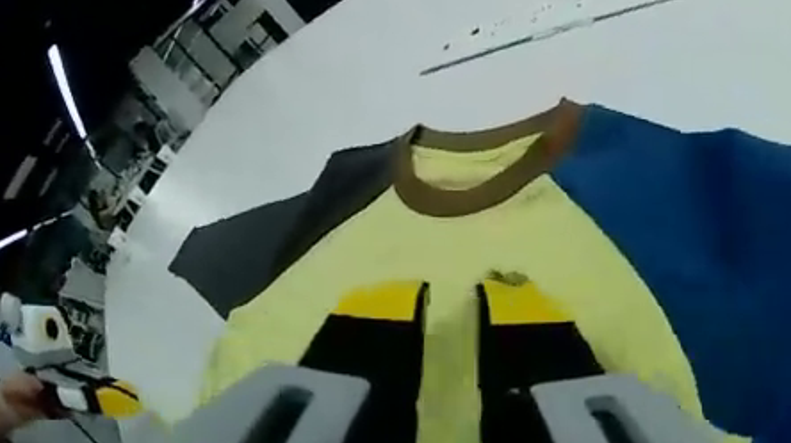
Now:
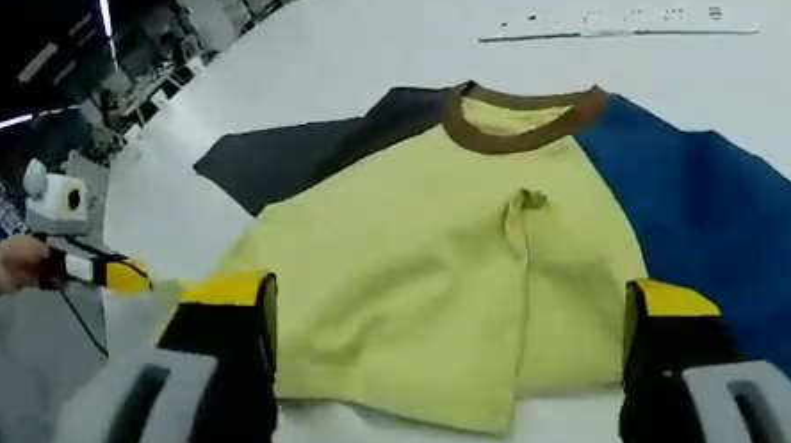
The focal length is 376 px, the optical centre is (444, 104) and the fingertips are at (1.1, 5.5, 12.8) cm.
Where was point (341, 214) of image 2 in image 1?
[304, 313]
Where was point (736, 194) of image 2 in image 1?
[773, 205]
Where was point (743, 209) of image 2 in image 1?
[785, 221]
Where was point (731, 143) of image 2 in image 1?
[754, 137]
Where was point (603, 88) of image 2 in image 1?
[573, 99]
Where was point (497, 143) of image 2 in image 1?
[459, 200]
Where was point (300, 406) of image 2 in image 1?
out of view
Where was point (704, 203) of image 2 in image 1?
[734, 228]
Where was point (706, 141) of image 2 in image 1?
[722, 143]
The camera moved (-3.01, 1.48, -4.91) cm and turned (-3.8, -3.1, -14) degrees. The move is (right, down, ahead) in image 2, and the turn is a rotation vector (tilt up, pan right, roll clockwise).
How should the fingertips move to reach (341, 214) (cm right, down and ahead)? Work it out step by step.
Same point in image 1: (304, 313)
Lens distortion: too large to triangulate
Depth ≈ 27.0 cm
Right of the camera ≈ -7.8 cm
Down from the camera ≈ 8.3 cm
Offset = (right, down, depth) - fingertips = (-7.8, 8.3, 27.0) - (1.1, 5.5, 12.8) = (-8.9, 2.8, 14.2) cm
Would the fingertips close on that exact spot? no
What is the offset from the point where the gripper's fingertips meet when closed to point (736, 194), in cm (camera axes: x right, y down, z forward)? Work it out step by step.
Same point in image 1: (773, 205)
Lens distortion: too large to triangulate
Depth ≈ 14.1 cm
Right of the camera ≈ 14.5 cm
Down from the camera ≈ 4.5 cm
Offset = (right, down, depth) - fingertips = (14.5, 4.5, 14.1) - (1.1, 5.5, 12.8) = (13.4, -1.0, 1.3) cm
Would the fingertips close on that exact spot? no
